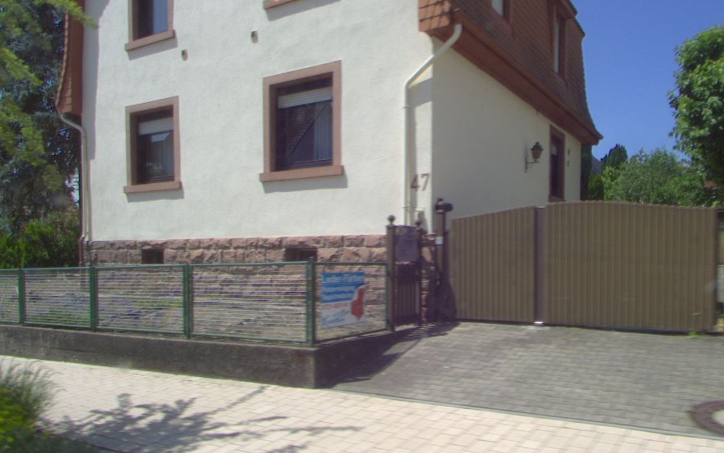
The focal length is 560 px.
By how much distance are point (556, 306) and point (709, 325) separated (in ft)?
5.78

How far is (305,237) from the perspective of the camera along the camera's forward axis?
9484 mm

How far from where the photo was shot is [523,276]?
7.30 metres

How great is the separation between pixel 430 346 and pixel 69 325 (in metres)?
5.66

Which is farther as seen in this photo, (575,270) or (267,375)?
(575,270)

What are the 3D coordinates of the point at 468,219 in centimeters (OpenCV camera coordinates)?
(169, -11, 884)

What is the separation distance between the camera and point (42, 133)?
18.6 feet

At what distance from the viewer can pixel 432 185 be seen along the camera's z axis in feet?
26.7

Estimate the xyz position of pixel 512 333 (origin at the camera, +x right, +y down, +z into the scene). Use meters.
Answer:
(1.92, 1.30, 6.94)

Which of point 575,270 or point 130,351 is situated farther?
point 130,351

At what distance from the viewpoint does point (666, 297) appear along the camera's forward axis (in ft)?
20.7

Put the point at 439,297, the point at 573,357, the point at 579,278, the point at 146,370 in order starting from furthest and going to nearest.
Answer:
the point at 439,297 > the point at 146,370 > the point at 579,278 > the point at 573,357

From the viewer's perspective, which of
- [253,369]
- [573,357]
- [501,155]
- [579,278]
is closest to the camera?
[573,357]

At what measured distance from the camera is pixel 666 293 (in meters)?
6.31

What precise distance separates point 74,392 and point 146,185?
618 cm

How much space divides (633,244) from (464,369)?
8.56ft

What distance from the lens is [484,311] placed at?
7.59m

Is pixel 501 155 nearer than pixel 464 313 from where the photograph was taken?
No

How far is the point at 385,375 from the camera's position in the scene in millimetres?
5981

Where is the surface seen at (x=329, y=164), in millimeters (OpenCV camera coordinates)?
(-516, -981, 9504)

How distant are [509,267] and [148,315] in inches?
219

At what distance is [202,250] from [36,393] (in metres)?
6.04

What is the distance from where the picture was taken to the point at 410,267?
302 inches
